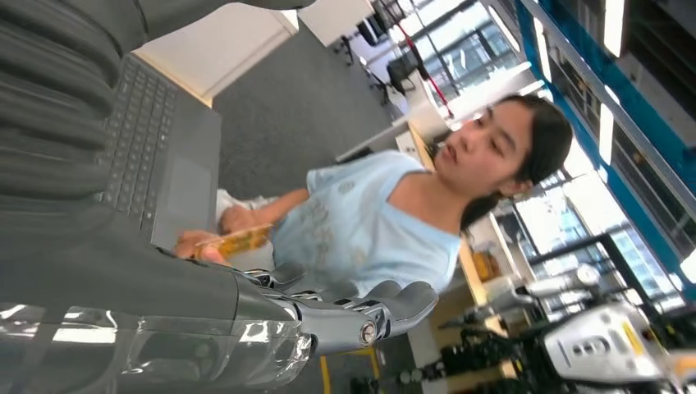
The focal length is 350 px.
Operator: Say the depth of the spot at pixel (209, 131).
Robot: ~27.3 in.
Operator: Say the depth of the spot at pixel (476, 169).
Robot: ~24.8 in.
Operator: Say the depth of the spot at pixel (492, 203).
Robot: ~27.2 in.
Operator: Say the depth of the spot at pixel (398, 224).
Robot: ~28.2 in.
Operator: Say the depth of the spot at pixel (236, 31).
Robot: ~24.5 in.
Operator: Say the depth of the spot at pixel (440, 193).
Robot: ~27.9 in.
